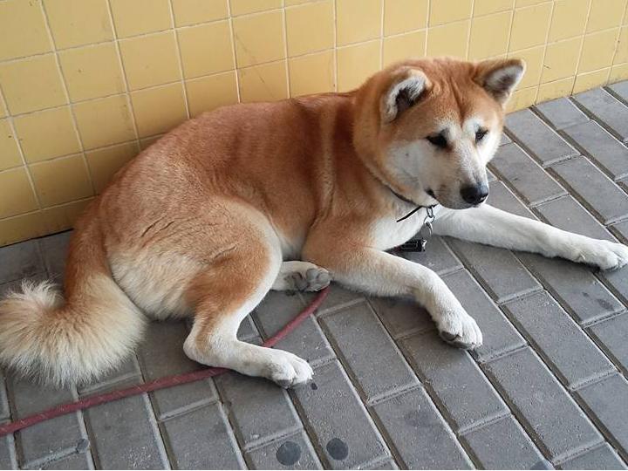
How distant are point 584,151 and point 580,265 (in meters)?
0.83

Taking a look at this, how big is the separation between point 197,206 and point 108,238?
332mm

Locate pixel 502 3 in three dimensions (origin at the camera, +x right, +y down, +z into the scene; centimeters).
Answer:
(89, -109, 314)

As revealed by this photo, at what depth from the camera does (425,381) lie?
229 cm

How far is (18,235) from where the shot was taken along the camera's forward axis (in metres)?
2.87

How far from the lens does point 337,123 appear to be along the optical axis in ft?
8.50

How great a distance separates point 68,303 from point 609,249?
203 cm

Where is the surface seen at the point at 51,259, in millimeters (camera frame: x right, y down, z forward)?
(-1097, 100, 2795)

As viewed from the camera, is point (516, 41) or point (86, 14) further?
point (516, 41)

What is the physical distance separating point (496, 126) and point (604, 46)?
159 cm

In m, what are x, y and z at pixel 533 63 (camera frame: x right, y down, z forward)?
(1.13, -0.89, 3.44)

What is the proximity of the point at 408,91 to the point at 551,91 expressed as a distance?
171 cm

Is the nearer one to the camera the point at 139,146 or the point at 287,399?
the point at 287,399

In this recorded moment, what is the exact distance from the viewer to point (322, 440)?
2.12m

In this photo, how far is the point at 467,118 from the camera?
2254 mm

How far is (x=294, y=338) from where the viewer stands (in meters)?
2.44

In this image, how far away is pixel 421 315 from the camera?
251 centimetres

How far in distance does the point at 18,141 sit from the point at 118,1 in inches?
26.7

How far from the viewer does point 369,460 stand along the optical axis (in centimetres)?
207

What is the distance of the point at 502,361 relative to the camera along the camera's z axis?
2342mm
